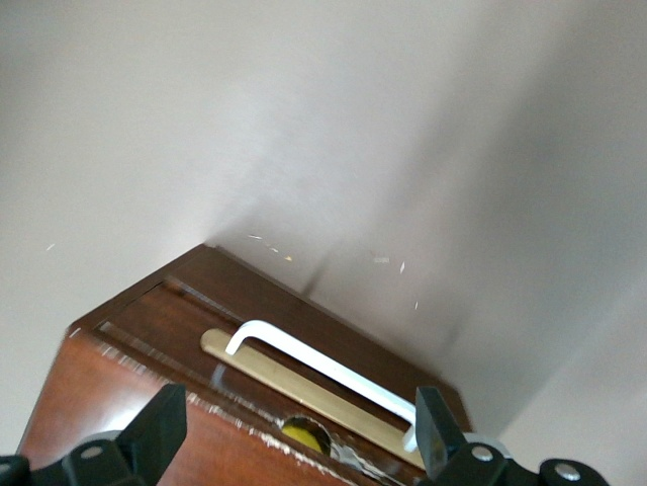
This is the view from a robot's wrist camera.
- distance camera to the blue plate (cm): not visible
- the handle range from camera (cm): 28
